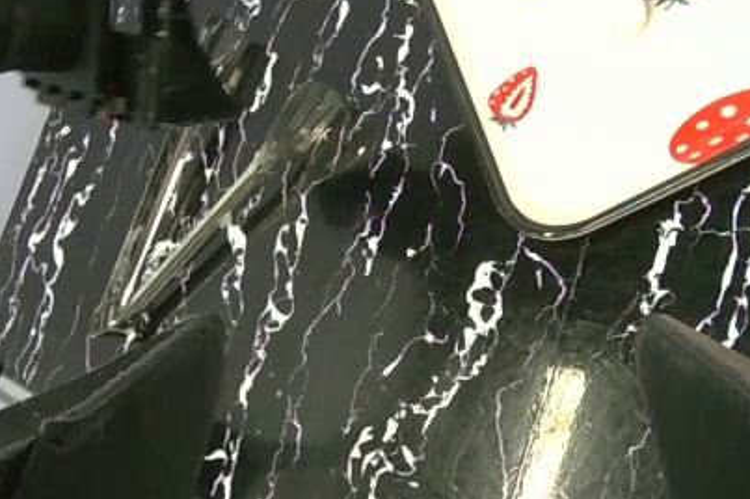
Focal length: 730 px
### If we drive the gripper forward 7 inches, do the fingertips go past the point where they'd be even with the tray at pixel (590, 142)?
Nope.

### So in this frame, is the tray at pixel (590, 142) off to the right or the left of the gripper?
Right.

